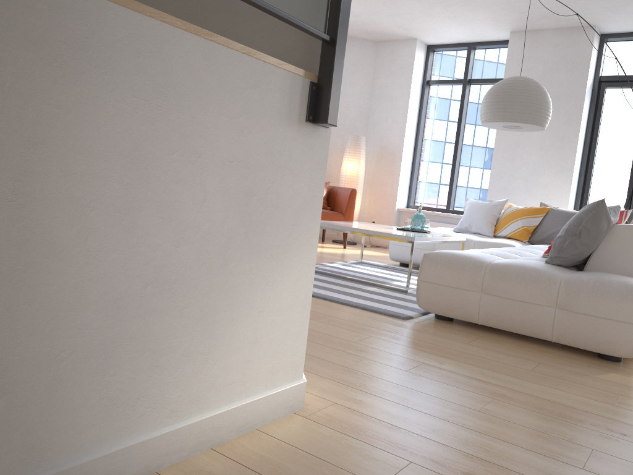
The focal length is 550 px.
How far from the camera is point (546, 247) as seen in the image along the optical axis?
5.14m

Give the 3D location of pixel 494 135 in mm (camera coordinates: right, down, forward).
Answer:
(2460, -1416, 7588)

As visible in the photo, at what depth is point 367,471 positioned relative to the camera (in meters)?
1.44

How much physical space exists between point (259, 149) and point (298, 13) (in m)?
0.38

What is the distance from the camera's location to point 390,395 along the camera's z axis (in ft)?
6.61

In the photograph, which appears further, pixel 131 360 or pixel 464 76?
pixel 464 76

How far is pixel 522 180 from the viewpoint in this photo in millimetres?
6924

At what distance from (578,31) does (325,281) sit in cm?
470

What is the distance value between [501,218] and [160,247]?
17.3 feet

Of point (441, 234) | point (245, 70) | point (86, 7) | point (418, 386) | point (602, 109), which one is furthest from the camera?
point (602, 109)

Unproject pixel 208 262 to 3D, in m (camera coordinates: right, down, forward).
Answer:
(-0.27, 0.06, 1.38)

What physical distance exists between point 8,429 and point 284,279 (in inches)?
32.2

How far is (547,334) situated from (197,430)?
223 centimetres

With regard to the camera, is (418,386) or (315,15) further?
(418,386)

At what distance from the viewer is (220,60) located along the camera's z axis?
132 cm

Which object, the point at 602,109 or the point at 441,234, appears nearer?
the point at 441,234

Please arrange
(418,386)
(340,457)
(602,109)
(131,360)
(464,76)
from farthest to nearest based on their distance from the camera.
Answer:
1. (464,76)
2. (602,109)
3. (418,386)
4. (340,457)
5. (131,360)

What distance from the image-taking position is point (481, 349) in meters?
2.82

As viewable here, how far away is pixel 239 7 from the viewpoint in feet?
5.40

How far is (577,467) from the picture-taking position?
1.60 m

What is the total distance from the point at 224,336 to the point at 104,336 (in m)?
0.37

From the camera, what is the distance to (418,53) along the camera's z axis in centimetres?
785

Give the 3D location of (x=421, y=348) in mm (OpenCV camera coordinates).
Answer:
(521, 549, 2710)
